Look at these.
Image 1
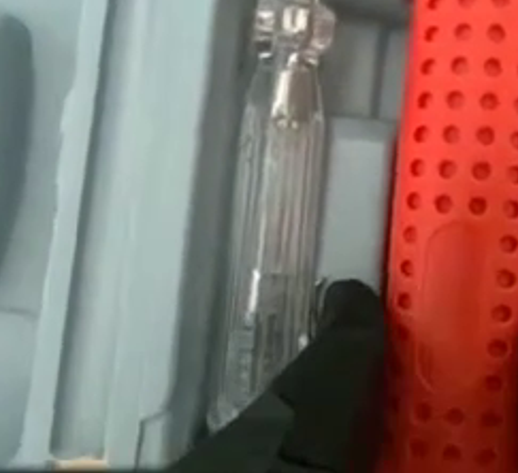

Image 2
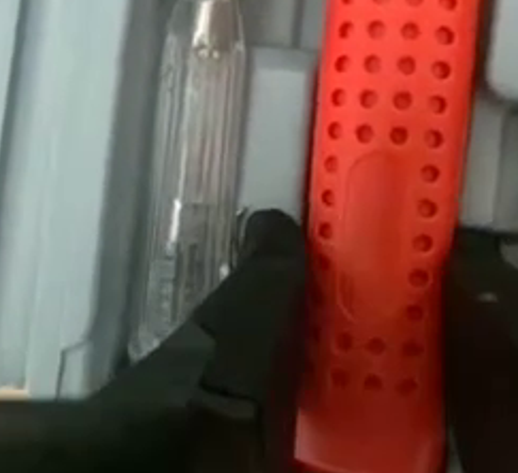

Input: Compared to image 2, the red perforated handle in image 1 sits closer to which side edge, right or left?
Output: right
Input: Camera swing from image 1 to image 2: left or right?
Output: right
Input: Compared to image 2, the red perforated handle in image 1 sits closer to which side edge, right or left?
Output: right
